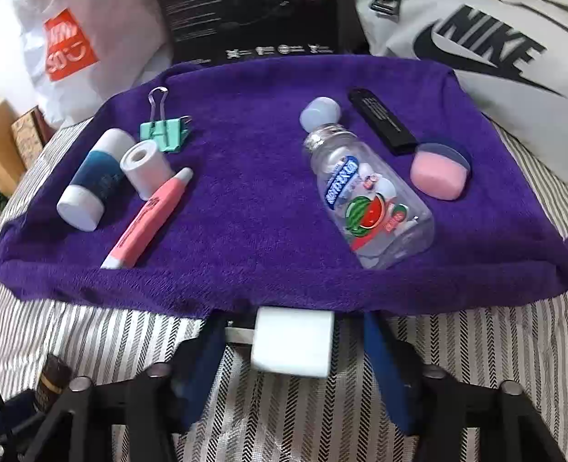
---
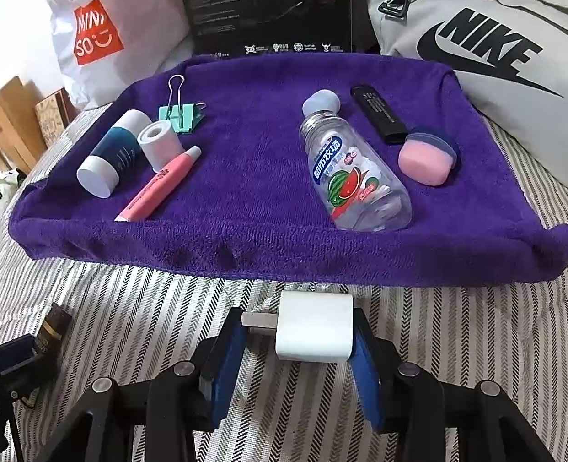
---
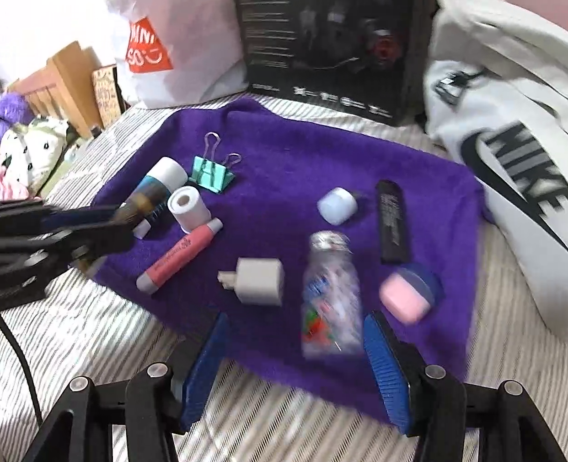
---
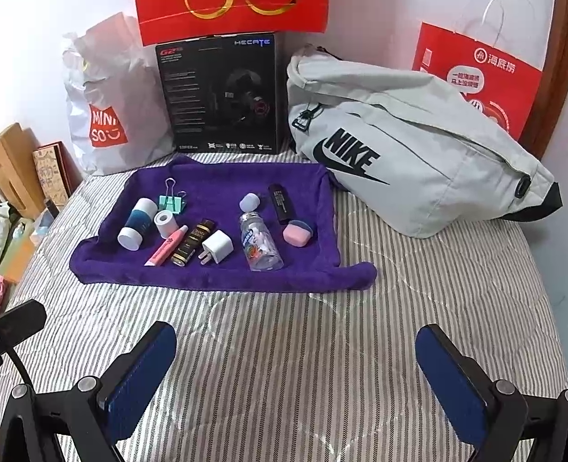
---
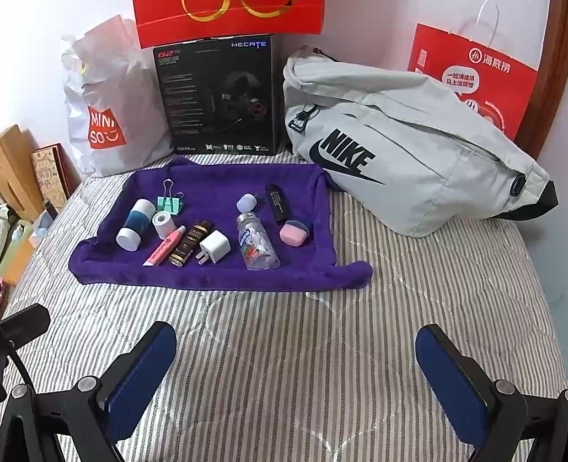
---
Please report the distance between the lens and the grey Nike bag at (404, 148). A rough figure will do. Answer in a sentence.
The depth is 32 cm.
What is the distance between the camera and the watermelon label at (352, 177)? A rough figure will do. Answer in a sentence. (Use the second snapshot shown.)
The camera is 13 cm from the watermelon label at (352, 177).
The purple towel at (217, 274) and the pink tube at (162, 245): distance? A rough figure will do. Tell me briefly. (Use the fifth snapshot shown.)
Estimated: 11 cm.
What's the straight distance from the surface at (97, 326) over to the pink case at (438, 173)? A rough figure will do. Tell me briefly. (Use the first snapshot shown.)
Just about 22 cm.
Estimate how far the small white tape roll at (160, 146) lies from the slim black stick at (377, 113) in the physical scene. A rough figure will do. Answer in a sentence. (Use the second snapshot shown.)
It comes to 16 cm.
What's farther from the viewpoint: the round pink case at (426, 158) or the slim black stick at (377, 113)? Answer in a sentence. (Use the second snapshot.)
The slim black stick, it's more distant.
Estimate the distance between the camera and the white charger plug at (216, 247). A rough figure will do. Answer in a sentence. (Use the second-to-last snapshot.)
I'd estimate 34 cm.
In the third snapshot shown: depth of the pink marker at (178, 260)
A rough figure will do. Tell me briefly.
21 cm, roughly.
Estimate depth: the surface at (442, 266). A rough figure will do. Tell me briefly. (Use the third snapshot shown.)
About 19 cm from the camera.
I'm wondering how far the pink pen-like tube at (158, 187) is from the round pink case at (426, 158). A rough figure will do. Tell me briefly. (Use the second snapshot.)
Looks like 17 cm.
